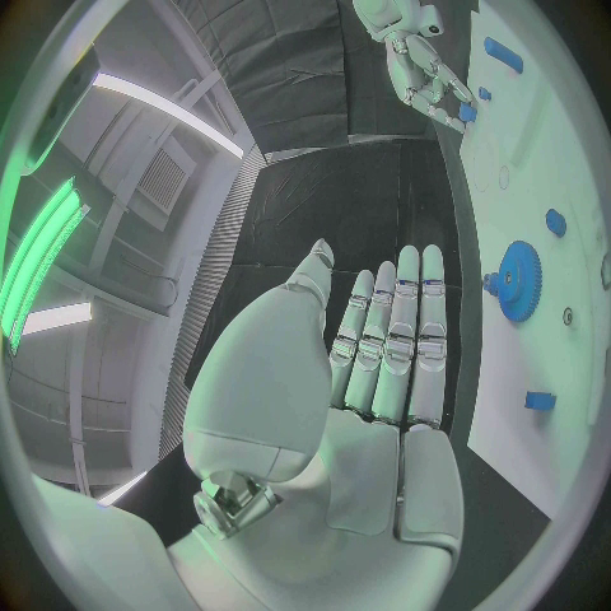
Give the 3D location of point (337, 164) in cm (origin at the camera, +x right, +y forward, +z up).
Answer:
(18.4, 92.1, 71.4)

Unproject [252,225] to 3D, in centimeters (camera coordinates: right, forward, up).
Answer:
(-38.5, 111.1, 46.0)

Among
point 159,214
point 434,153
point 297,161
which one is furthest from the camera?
point 159,214

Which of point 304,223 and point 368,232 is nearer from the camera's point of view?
point 368,232

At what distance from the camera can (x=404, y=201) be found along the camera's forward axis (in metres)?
0.682

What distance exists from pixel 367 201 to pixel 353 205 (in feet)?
0.240

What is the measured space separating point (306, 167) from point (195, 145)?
1.852m

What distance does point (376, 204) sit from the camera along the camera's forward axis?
74.5cm

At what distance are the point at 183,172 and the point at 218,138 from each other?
2.446 feet

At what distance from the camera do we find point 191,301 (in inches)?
50.56

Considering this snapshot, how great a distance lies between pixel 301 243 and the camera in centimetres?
89.0

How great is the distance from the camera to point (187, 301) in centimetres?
131.5

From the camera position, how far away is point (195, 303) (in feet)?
4.088

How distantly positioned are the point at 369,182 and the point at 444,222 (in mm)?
414

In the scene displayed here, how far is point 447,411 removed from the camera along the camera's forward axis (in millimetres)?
442

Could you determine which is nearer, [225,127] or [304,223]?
[304,223]

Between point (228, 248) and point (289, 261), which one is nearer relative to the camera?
point (289, 261)

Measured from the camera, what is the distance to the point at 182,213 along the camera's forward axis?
1.617 meters

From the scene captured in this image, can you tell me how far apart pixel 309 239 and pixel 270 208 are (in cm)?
42.0

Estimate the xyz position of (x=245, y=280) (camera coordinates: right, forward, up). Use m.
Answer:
(-0.384, 1.004, 0.137)

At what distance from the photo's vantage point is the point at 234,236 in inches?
48.82

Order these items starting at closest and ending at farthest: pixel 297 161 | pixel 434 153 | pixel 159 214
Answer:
pixel 434 153, pixel 297 161, pixel 159 214

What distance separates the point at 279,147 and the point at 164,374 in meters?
1.831
